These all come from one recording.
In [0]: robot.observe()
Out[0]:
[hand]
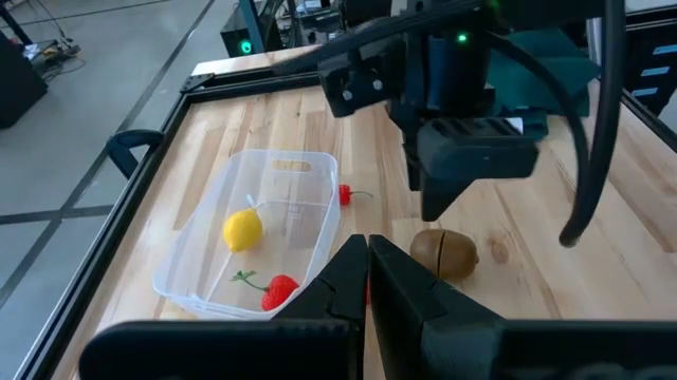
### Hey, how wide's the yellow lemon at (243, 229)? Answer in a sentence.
The real width of the yellow lemon at (243, 229) is roughly 4.6 cm.

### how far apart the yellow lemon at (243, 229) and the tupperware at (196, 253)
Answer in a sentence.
Taking depth into account, the yellow lemon at (243, 229) and the tupperware at (196, 253) are 7.4 cm apart.

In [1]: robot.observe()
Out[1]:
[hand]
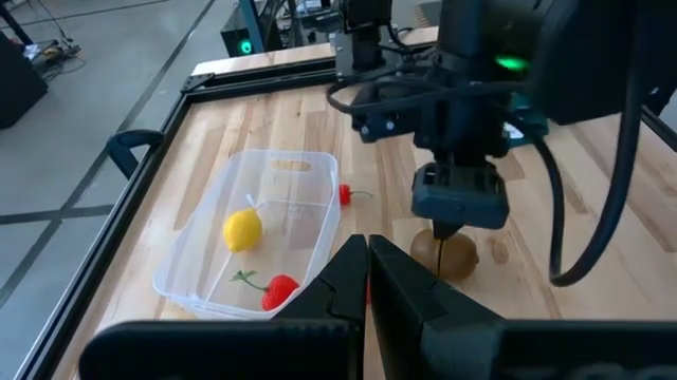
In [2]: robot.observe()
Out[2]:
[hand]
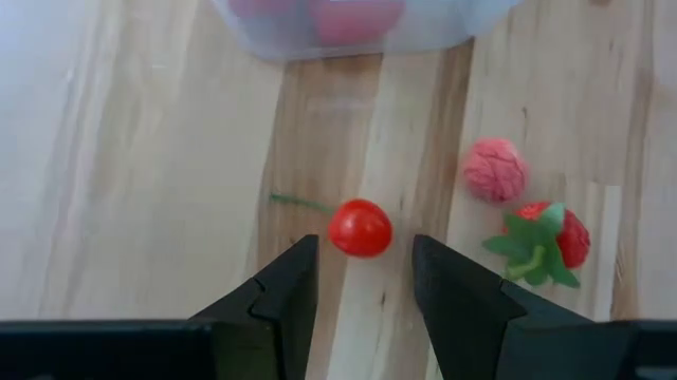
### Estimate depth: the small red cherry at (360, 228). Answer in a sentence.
The photo places the small red cherry at (360, 228) at a depth of 13.3 cm.

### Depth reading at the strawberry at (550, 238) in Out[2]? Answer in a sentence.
The range from the camera to the strawberry at (550, 238) in Out[2] is 13.2 cm.

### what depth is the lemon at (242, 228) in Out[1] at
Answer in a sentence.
The distance between the lens and the lemon at (242, 228) in Out[1] is 41.6 cm.

